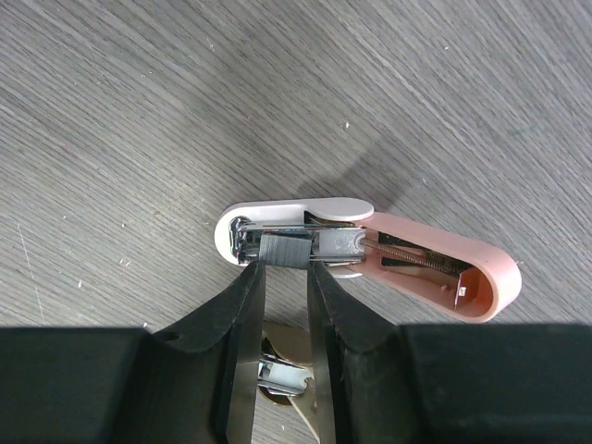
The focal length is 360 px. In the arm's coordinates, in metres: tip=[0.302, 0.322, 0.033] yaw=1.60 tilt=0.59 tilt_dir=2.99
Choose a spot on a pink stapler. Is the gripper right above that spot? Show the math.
Pink stapler: pixel (461, 275)
Going straight down, the gripper lands at: (285, 268)
Gap right in the image: about 0.051 m
Gap up in the image: about 0.013 m
Image right, in the arm's axes = (cos(yaw), sin(yaw)) = (cos(1.60), sin(1.60)) = (-0.029, 1.000)
Image up, in the arm's axes = (-sin(yaw), cos(yaw)) = (-1.000, -0.029)
Move = gap right * image right + gap up * image up = 0.051 * (-0.029, 1.000) + 0.013 * (-1.000, -0.029) = (-0.014, 0.051) m
Target = tip + move = (0.302, 0.322) + (-0.014, 0.051) = (0.288, 0.373) m
Distance to move = sqrt((-0.014)^2 + 0.051^2) = 0.053 m
Lined up (within 0.02 m)? 0.053 >= 0.02, so no
